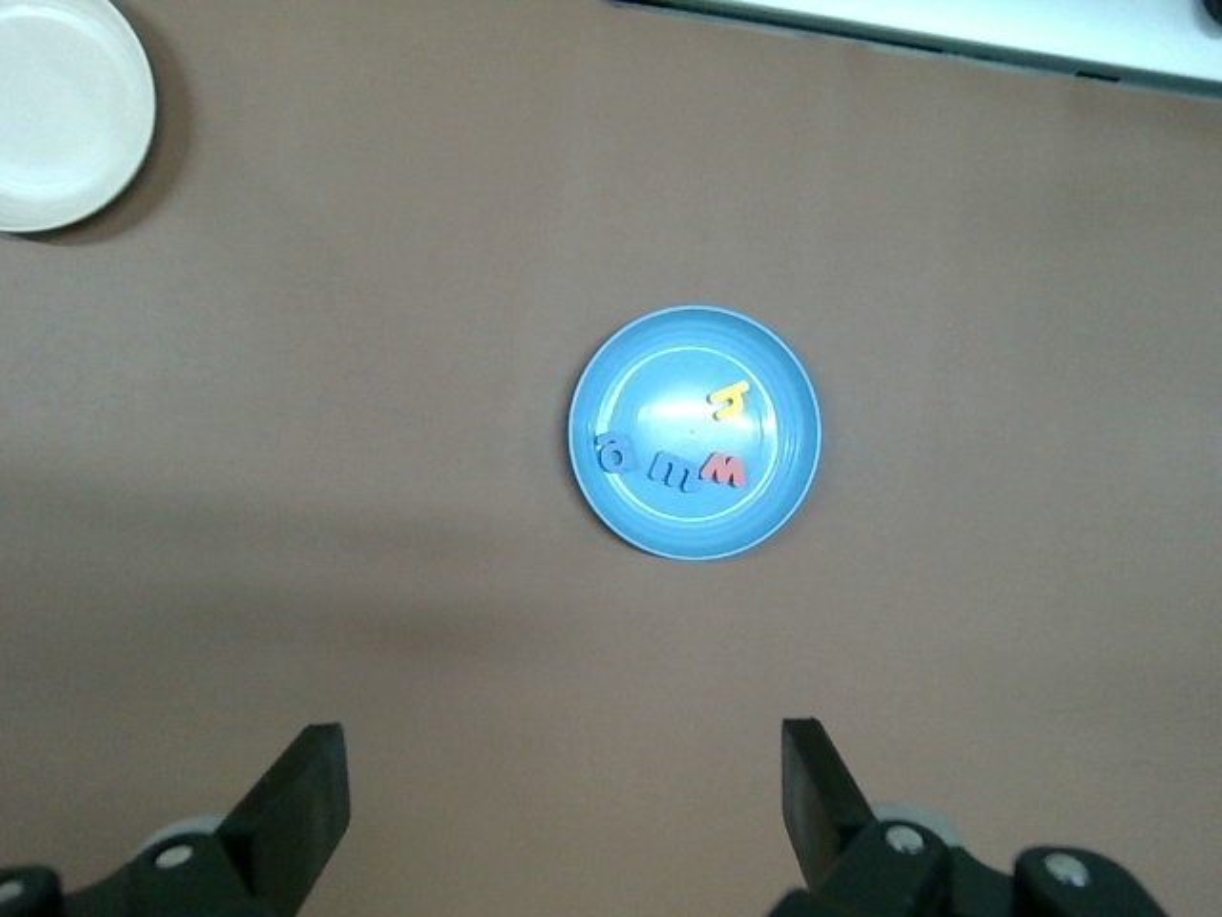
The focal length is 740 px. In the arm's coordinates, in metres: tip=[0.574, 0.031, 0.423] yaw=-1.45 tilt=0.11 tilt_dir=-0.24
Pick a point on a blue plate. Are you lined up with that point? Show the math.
Blue plate: pixel (697, 432)
Going straight down, the gripper lands at: (575, 531)
Offset right in the image ~ 0.098 m
Offset up in the image ~ 0.078 m
Image right, in the arm's axes = (cos(yaw), sin(yaw)) = (cos(-1.45), sin(-1.45)) = (0.121, -0.993)
Image up, in the arm's axes = (-sin(yaw), cos(yaw)) = (0.993, 0.121)
Move = offset right * image right + offset up * image up = 0.098 * (0.121, -0.993) + 0.078 * (0.993, 0.121) = (0.089, -0.088) m
Goal = tip + move = (0.574, 0.031) + (0.089, -0.088) = (0.663, -0.057) m
Distance to move = sqrt(0.089**2 + (-0.088)**2) = 0.125 m
Lined up (within 0.02 m)? 0.125 >= 0.02, so no
